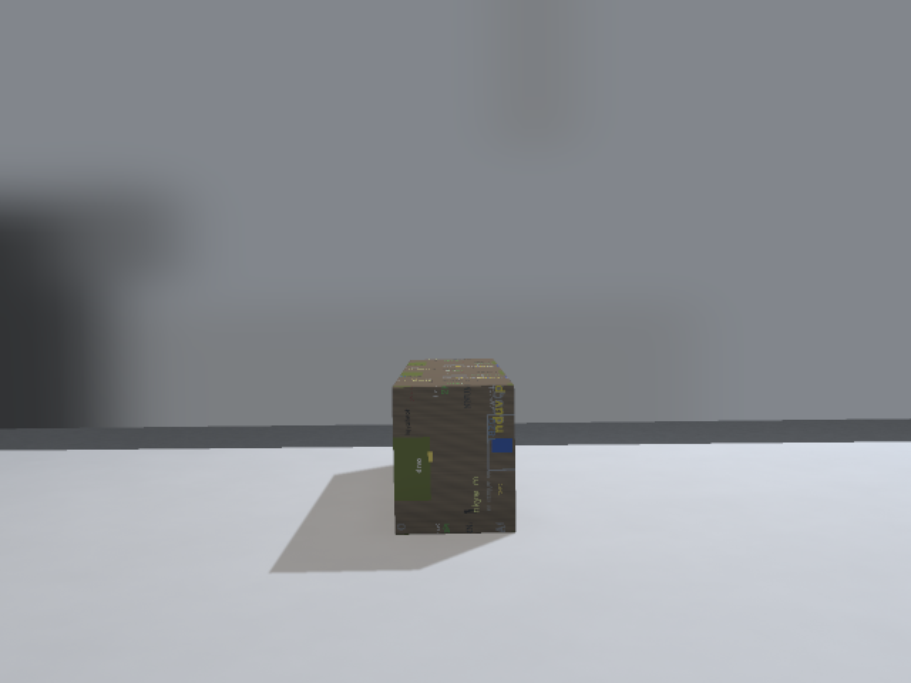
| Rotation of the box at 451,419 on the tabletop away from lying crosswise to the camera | 90 degrees |
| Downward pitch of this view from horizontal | 3 degrees |
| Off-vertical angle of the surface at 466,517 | 0 degrees |
